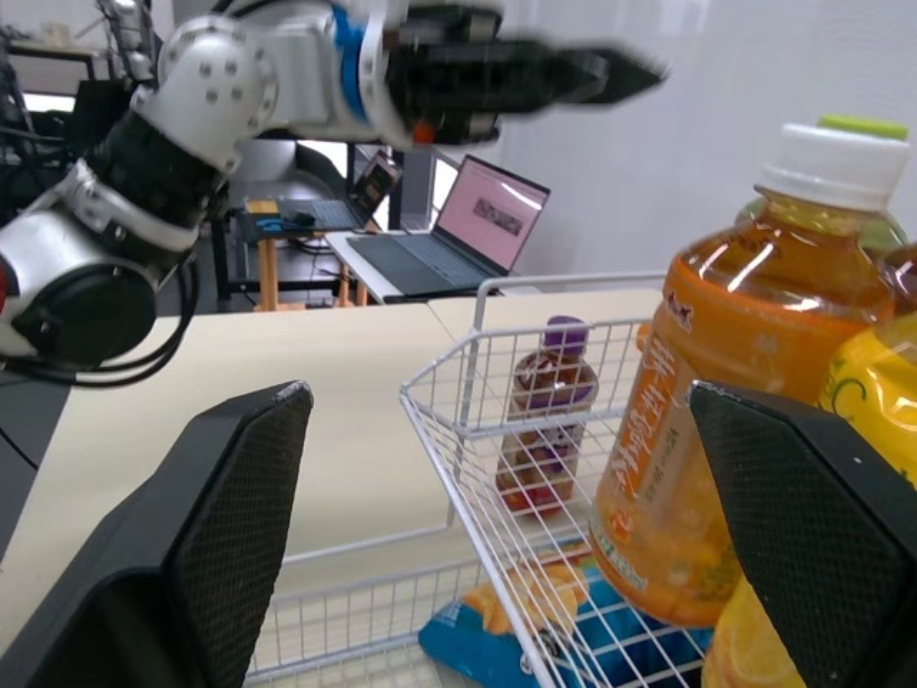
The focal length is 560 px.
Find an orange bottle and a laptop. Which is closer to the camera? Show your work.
Orange bottle: at (762, 300), depth ≈ 14.2 cm
Laptop: at (492, 208), depth ≈ 121.3 cm
Depths: 14.2 < 121.3
Closer: orange bottle
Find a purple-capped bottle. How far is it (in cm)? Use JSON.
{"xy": [555, 383], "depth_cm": 38.6}
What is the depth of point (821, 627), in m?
0.069
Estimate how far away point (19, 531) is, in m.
0.372
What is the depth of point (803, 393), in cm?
14.4
